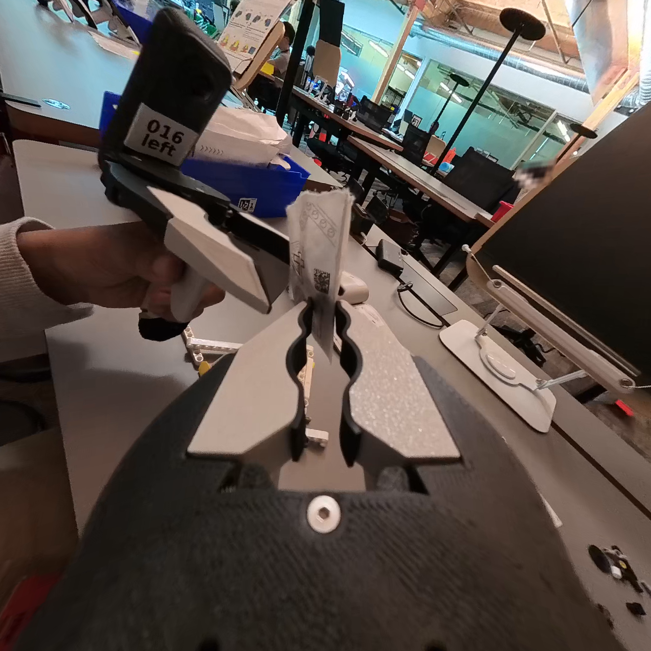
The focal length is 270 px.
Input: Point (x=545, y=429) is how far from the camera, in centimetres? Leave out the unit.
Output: 44.1
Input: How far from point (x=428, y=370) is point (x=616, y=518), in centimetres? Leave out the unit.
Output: 52.0
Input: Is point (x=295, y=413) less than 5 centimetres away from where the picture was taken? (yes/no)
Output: No
